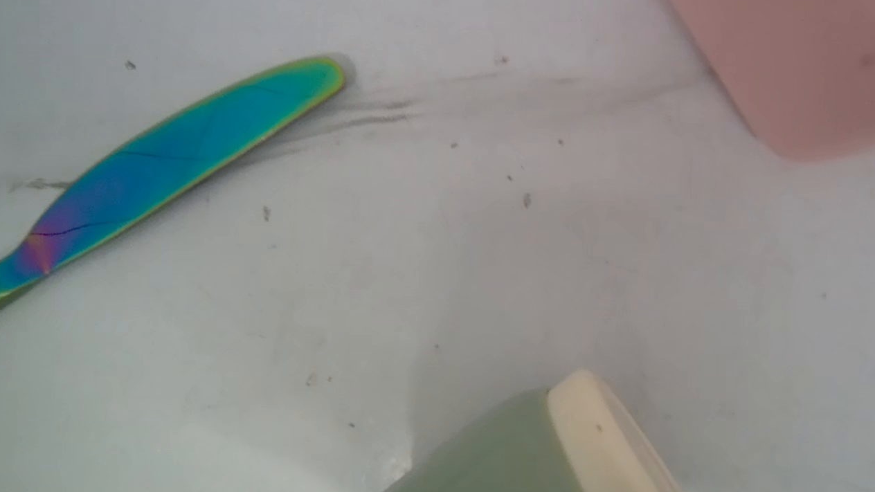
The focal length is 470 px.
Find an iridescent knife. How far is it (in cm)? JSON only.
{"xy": [199, 140], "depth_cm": 12.1}
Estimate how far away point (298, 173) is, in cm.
12.4
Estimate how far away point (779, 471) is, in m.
0.118
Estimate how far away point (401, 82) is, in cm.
12.1
